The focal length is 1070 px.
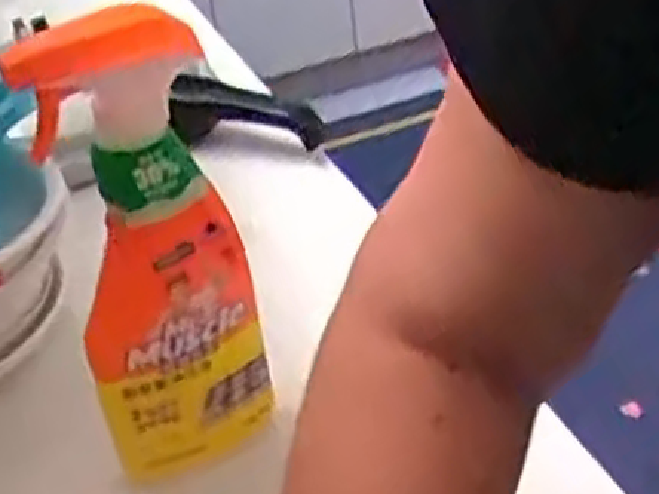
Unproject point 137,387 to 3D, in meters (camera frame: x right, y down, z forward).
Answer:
(-0.102, 0.074, 0.568)

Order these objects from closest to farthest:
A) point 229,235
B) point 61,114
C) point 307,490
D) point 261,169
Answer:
point 307,490 < point 61,114 < point 229,235 < point 261,169

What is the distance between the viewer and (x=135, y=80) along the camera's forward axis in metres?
0.491

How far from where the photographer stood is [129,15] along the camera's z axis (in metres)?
0.488

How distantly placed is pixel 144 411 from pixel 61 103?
179 millimetres

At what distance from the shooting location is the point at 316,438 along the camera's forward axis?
388 millimetres

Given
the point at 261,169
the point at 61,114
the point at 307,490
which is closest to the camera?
the point at 307,490

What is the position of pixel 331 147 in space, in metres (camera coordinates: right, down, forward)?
(0.002, -0.082, 0.881)

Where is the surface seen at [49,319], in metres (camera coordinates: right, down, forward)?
(-0.181, 0.047, 0.695)

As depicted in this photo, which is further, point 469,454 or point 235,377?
point 235,377

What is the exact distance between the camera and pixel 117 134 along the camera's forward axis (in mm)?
534

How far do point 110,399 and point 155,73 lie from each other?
180 millimetres

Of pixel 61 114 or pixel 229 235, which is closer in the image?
pixel 61 114

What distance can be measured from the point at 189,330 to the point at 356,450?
200 millimetres

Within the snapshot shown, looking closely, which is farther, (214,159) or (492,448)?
(214,159)

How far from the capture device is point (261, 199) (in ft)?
2.947

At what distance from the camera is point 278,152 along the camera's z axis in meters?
0.897

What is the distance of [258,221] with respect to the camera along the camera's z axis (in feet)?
2.966

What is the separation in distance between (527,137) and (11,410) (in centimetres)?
43.1

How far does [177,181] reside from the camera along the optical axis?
528 mm

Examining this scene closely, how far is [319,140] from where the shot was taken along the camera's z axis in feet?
2.889

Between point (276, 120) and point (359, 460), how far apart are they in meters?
0.502

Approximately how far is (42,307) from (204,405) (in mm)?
166
